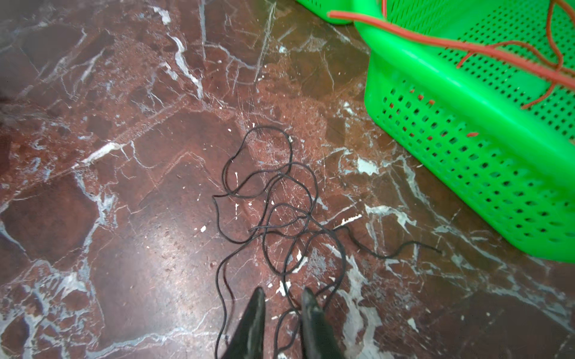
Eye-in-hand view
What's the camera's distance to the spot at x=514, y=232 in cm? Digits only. 14.3
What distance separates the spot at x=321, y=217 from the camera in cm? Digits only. 17.7
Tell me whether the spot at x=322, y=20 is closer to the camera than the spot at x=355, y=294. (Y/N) N
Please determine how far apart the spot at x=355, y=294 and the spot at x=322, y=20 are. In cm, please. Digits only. 30.3
